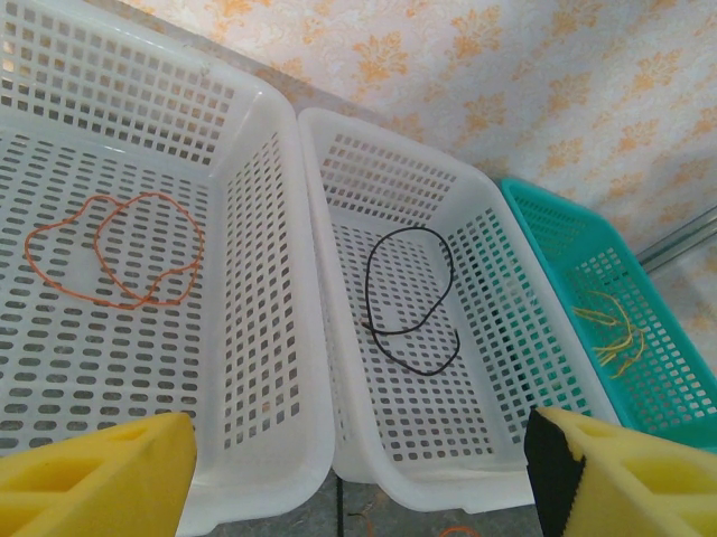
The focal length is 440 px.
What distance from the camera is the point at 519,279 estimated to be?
0.46 metres

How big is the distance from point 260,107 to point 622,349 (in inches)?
22.20

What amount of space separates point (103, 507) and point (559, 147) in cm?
59.9

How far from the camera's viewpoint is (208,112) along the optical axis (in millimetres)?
389

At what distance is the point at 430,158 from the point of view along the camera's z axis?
1.594 ft

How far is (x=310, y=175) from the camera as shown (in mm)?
347

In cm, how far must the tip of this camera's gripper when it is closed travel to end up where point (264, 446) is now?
17.6

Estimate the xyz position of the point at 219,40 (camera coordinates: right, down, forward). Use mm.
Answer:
(-118, -202, 386)

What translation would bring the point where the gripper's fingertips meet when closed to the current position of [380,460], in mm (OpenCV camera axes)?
(13, 66, 137)

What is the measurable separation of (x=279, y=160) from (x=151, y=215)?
0.12 meters

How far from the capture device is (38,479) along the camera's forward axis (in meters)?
0.07

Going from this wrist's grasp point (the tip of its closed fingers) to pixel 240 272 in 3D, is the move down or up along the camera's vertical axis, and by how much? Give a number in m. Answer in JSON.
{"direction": "up", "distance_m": 0.032}

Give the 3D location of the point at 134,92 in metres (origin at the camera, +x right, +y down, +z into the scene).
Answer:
(-0.182, -0.148, 0.365)

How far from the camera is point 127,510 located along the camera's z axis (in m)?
0.07

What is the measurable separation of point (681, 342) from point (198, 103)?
63.2 centimetres

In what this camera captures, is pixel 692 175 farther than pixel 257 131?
Yes

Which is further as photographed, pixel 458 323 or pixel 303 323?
pixel 458 323

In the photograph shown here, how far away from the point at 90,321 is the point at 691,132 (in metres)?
0.70

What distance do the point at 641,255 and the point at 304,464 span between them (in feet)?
2.58

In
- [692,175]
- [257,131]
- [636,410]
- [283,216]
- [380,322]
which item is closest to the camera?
[283,216]

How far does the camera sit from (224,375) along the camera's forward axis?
0.31 metres

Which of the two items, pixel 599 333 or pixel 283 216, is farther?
pixel 599 333

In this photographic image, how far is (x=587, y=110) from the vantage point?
51.0 centimetres

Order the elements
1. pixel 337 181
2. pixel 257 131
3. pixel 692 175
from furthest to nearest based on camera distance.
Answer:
pixel 692 175 > pixel 337 181 > pixel 257 131

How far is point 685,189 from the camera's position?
0.66 meters

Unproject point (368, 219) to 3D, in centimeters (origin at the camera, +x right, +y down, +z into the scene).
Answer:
(1.7, -5.8, 51.2)

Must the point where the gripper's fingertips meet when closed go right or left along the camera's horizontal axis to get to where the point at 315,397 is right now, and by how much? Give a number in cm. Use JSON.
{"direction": "left", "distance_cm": 2.2}
